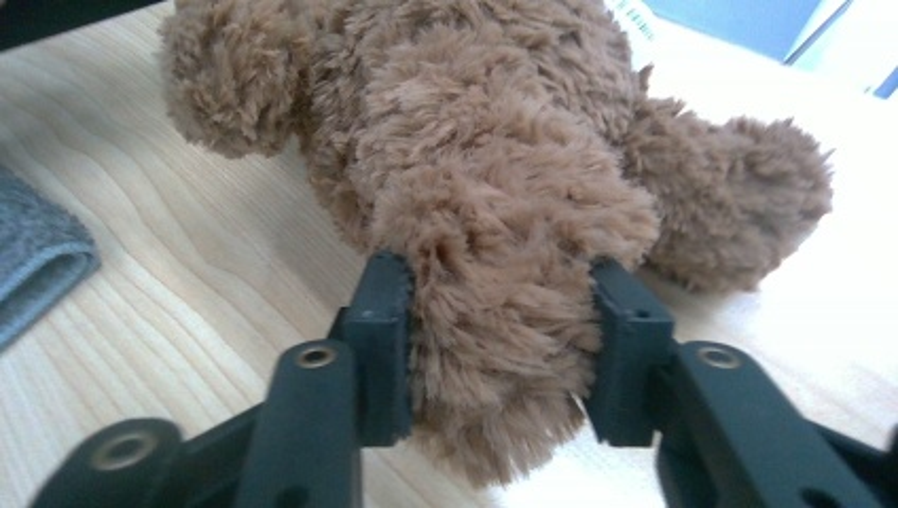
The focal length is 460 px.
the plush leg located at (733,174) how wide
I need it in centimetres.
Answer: 6.0 centimetres
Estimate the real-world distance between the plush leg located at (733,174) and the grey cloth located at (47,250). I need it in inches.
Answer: 10.3 inches
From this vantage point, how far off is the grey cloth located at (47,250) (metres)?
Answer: 0.182 metres
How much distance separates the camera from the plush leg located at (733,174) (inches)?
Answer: 6.2 inches
